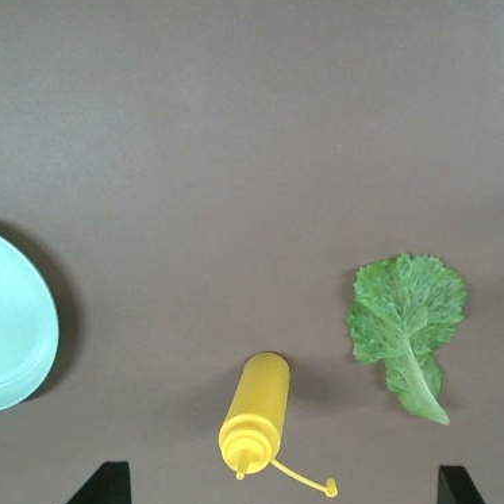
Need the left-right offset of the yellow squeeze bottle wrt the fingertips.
1.7 in left
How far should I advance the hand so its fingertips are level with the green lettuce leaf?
~13.2 in
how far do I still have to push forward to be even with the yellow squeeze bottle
~8.5 in
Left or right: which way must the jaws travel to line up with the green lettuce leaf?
Right
